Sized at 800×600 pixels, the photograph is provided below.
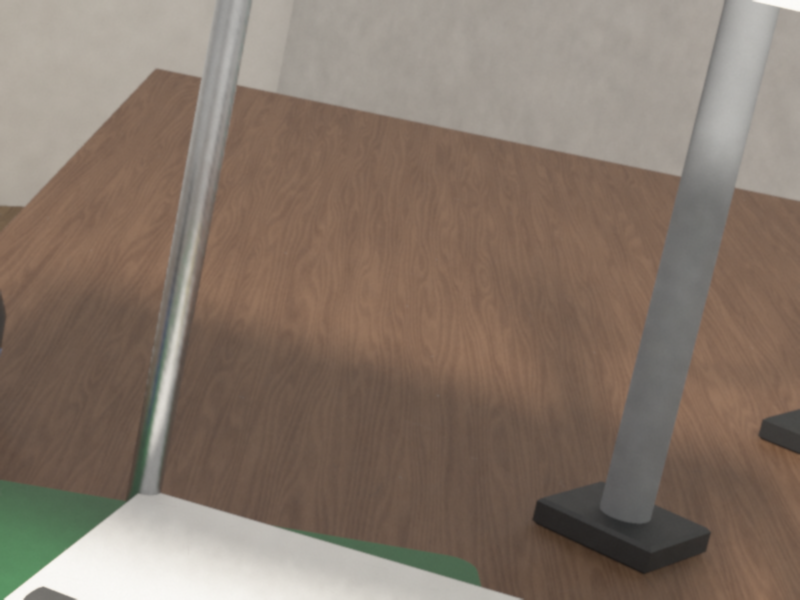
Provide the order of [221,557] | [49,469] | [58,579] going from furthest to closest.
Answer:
[49,469]
[221,557]
[58,579]

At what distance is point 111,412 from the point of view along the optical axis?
105.6 cm

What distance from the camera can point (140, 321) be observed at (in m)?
1.226

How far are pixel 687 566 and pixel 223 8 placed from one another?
14.62 inches

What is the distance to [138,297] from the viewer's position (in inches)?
50.22

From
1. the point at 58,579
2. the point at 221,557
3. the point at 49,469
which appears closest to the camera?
the point at 58,579

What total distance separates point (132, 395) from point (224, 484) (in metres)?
0.123

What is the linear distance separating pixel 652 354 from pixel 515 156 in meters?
1.084

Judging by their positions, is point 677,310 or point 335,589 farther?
point 677,310

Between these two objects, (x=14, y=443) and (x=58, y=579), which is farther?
(x=14, y=443)

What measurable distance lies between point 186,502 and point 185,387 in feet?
0.636

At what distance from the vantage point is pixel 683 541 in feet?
3.302

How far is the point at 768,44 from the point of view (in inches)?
37.60

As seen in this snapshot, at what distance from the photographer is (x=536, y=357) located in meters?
1.333

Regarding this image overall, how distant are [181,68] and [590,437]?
136.49 inches

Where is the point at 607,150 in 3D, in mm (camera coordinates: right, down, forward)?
(401, -289, 3848)

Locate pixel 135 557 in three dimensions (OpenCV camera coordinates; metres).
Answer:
(-0.114, 0.111, 0.861)

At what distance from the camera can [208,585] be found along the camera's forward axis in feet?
2.783

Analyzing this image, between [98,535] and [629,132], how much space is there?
3011mm

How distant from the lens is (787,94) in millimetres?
3496

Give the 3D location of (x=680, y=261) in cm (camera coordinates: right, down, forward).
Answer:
(13.8, -1.9, 97.8)

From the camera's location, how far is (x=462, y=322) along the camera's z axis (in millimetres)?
1380
